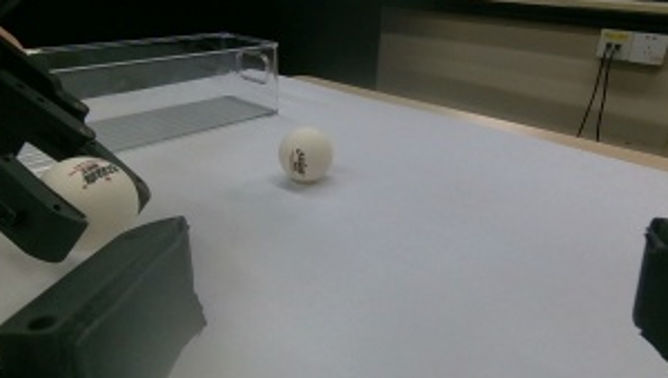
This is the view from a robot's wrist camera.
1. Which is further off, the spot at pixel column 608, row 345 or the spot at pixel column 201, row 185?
The spot at pixel column 201, row 185, by depth.
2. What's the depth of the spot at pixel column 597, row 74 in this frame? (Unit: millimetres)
The depth is 1366 millimetres.
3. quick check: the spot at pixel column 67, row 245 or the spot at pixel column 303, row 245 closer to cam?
Looks like the spot at pixel column 67, row 245.
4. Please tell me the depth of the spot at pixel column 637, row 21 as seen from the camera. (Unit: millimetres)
1254 millimetres.
